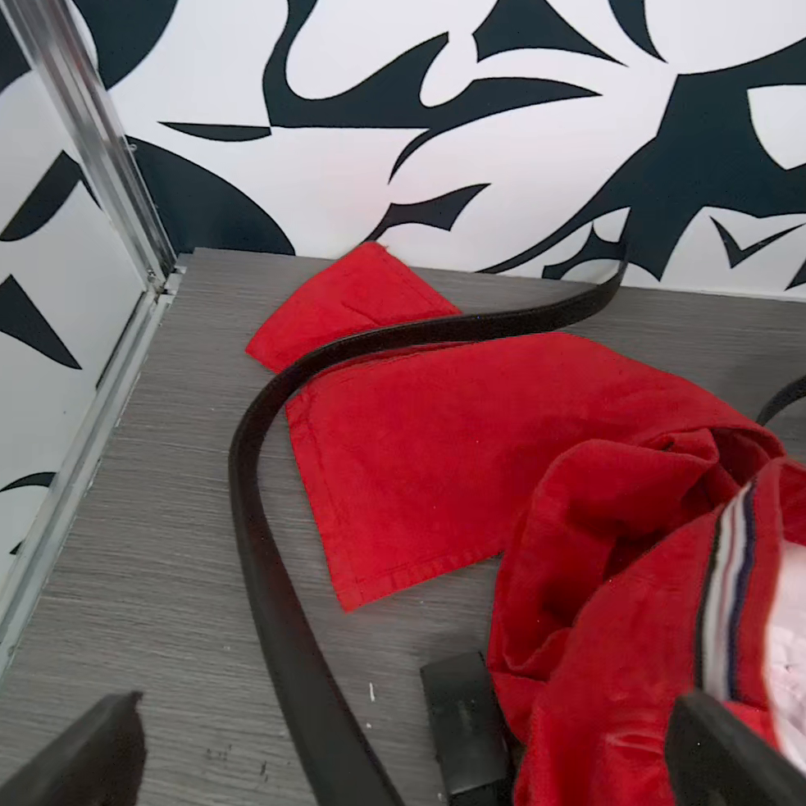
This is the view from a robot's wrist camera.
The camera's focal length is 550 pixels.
Measured only along the gripper's pointing direction, how far away from the fingertips is the black belt seen at (266, 541)?
[1] 50.2 cm
[2] 109.3 cm
[3] 23.0 cm
Answer:
[3] 23.0 cm
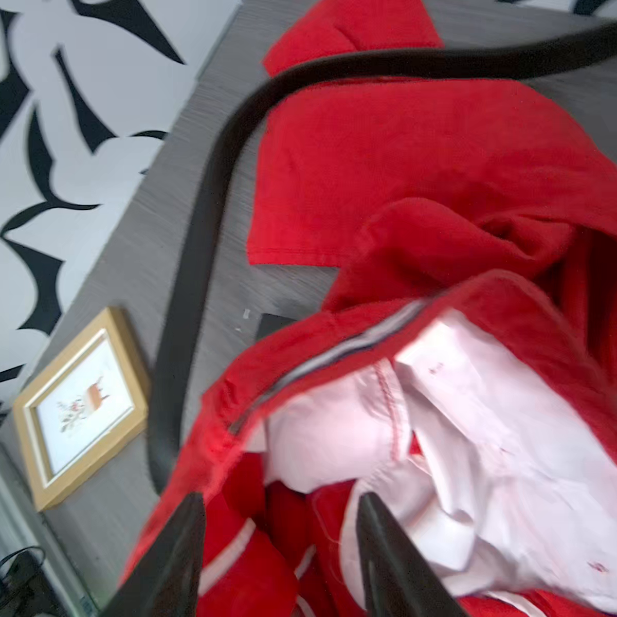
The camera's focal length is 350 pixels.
Measured only along the gripper's pointing direction, how far away from the fingertips is the red trousers seen at (425, 177)?
[1] 13.4 cm
[2] 23.3 cm
[3] 69.8 cm
[4] 40.3 cm
Answer:
[2] 23.3 cm
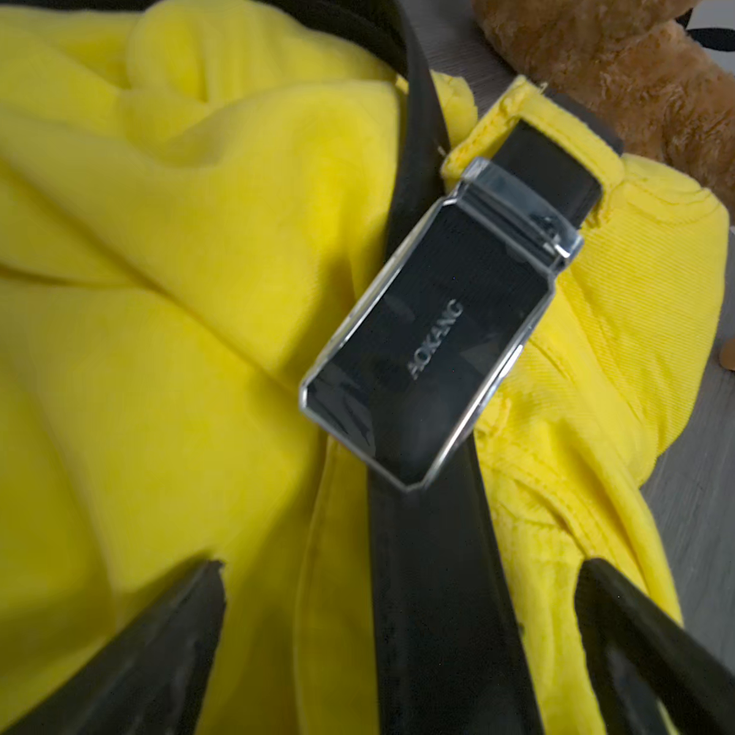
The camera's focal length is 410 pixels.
Measured only along the gripper's pointing direction, how far away from the fingertips is the rigid chrome-edged buckle seen at (429, 357), in cm?
Answer:
1.9 cm
